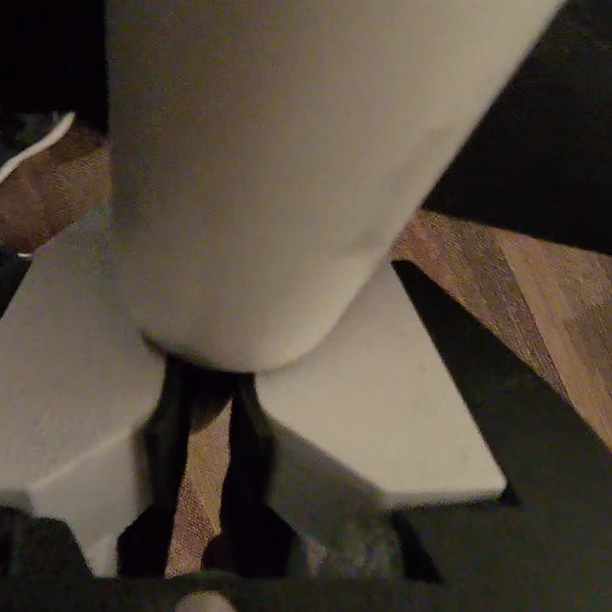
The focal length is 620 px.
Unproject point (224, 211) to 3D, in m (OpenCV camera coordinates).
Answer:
(-0.008, -0.009, 0.056)

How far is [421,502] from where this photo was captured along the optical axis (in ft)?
0.229

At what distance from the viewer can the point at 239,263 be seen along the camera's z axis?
6.1 cm

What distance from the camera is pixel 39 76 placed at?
0.098 meters

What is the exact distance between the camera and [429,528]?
6.8 cm

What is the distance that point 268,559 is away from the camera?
0.342 ft

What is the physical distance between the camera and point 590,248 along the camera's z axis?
0.136 metres

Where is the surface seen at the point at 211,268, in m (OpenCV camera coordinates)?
(-0.010, -0.004, 0.062)

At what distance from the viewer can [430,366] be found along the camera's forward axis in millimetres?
83

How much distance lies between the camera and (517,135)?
4.26 inches

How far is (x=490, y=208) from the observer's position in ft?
0.408
